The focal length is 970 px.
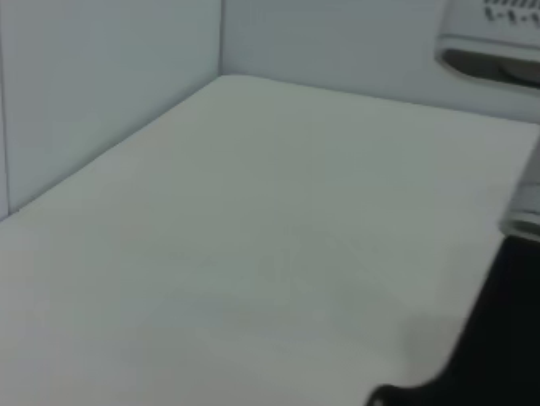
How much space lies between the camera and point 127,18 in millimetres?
818

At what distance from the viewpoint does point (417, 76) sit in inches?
38.65

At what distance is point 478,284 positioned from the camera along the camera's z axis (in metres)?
0.67

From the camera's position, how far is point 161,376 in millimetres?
549

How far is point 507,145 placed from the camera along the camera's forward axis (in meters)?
0.91

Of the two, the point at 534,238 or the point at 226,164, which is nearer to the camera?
the point at 534,238

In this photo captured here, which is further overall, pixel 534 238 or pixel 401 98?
pixel 401 98

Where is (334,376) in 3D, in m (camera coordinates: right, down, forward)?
(0.037, 0.099, 0.562)

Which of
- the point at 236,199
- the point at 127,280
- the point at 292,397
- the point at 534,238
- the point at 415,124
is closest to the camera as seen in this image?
the point at 534,238

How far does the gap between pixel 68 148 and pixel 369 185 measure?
24.7cm

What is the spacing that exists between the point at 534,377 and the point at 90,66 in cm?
51.9

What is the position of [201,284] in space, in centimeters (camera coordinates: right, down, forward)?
(-4.5, 5.4, 64.2)

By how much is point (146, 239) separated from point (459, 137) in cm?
36.0

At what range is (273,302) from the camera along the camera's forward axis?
0.63 metres

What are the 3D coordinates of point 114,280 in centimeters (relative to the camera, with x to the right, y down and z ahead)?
(-10.3, 5.1, 64.0)

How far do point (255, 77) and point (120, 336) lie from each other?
51.5cm

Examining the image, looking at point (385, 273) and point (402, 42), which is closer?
point (385, 273)

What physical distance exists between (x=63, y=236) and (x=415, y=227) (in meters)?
0.26

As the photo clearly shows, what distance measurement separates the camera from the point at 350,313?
24.64 inches

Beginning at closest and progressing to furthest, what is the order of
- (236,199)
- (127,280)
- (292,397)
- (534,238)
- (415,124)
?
(534,238), (292,397), (127,280), (236,199), (415,124)

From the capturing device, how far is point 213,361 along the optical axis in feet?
1.86

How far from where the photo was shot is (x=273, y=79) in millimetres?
1033

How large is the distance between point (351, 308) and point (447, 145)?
12.53 inches
